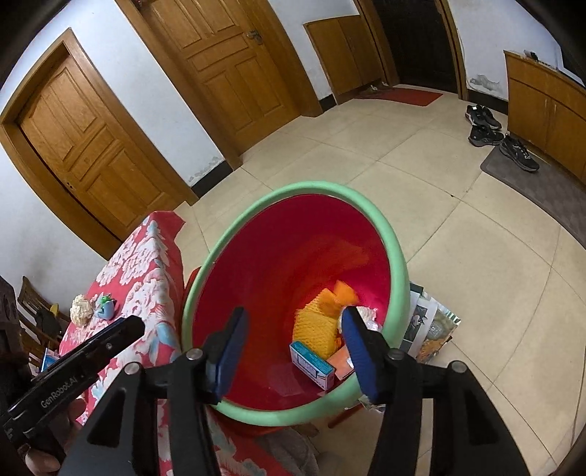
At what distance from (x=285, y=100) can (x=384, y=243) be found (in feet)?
7.01

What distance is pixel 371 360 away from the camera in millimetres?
77

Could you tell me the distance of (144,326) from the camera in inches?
5.66

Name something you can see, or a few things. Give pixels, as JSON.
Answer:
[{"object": "crumpled paper ball", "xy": [81, 309]}, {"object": "orange mesh net", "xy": [317, 328]}, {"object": "grey mat", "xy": [542, 182]}]

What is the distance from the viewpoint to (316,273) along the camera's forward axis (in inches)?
15.27

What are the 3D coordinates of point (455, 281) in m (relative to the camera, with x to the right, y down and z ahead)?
(0.513, 0.086, 0.579)

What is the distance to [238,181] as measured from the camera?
1.54 meters

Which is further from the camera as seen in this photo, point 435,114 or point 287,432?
point 435,114

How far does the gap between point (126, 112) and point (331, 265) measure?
1.66 m

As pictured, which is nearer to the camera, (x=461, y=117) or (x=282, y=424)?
(x=282, y=424)

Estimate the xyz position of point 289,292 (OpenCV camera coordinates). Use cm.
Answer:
(-0.7, 6.6, 39.5)

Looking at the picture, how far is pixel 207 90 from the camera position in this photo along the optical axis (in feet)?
4.45

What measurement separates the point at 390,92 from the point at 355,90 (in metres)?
0.34

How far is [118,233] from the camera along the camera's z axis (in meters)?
1.63

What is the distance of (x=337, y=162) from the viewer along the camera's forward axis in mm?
1190

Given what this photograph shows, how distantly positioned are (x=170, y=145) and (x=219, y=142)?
1.265ft

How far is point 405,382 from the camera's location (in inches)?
2.38

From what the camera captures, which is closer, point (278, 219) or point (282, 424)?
point (282, 424)
